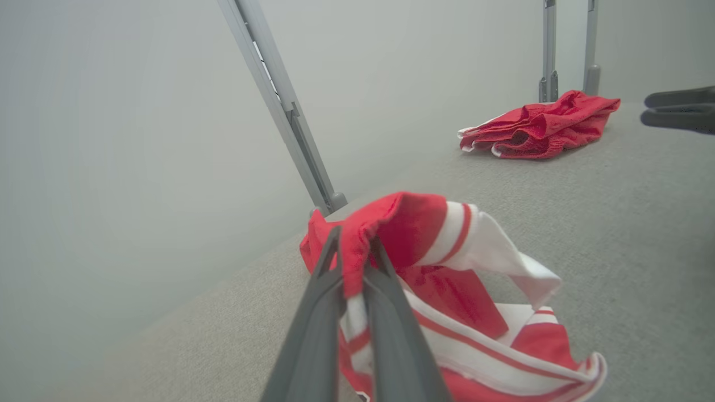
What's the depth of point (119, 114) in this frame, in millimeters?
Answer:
496 mm.
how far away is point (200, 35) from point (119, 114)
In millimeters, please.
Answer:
208 mm.
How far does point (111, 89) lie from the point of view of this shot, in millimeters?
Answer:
482 mm.
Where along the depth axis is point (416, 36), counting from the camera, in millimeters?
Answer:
753 mm.
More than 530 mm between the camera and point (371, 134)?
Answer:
Yes.
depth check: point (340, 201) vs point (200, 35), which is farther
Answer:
Point (340, 201).
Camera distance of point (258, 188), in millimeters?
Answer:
661 mm.
